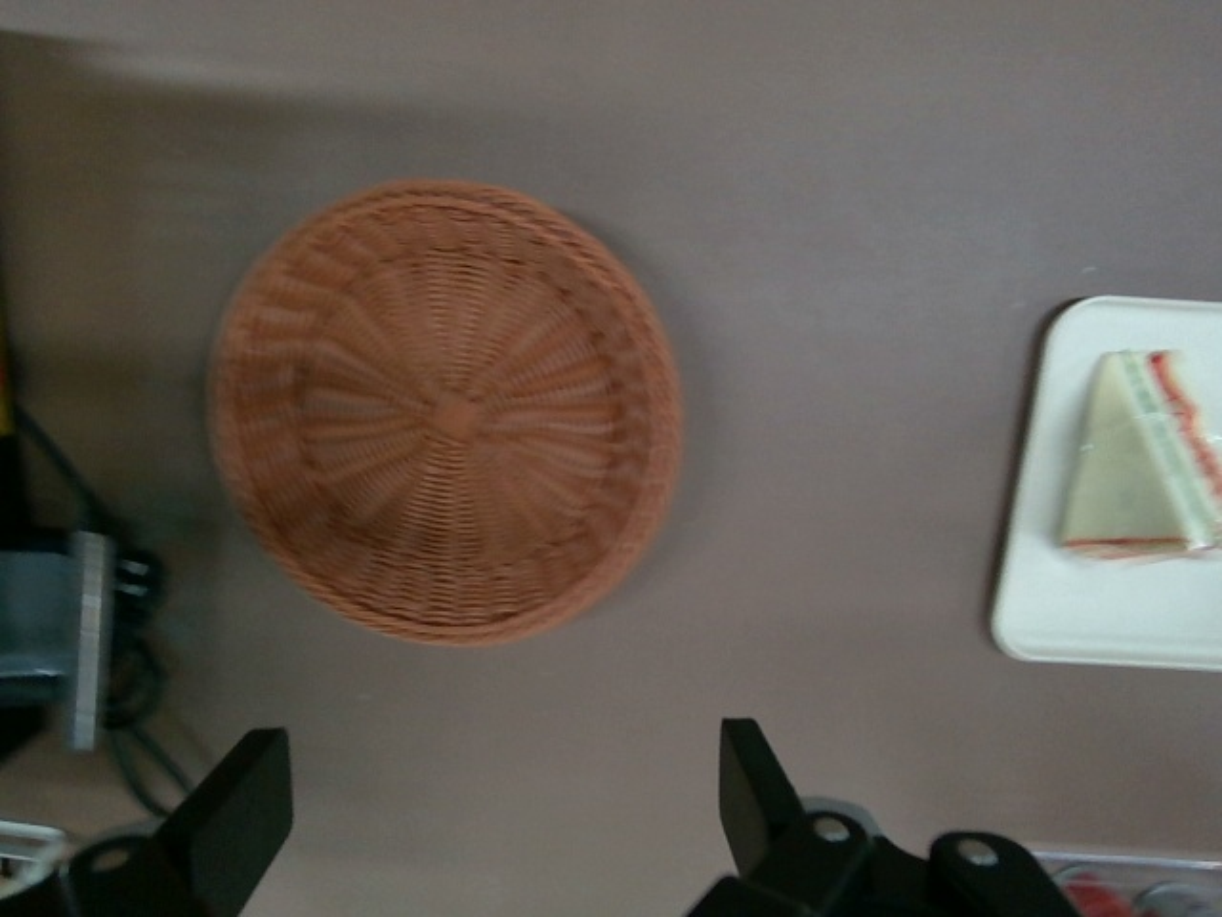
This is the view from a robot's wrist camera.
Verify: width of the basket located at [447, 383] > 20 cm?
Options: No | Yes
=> Yes
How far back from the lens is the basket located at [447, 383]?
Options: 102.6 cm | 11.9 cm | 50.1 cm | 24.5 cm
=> 50.1 cm
